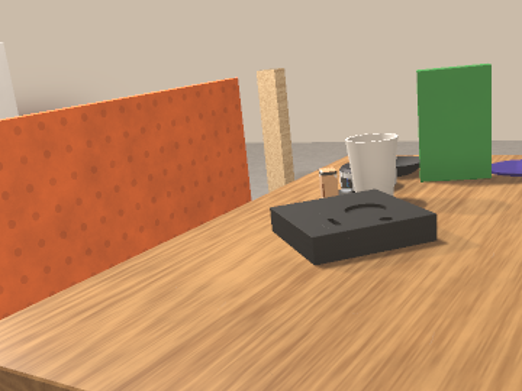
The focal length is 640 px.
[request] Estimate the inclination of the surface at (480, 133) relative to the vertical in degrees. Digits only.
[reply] 0
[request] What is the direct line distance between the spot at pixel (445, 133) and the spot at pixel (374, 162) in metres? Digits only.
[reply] 0.16
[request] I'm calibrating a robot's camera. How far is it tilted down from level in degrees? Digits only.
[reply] 13
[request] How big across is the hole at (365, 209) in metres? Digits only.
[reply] 0.05
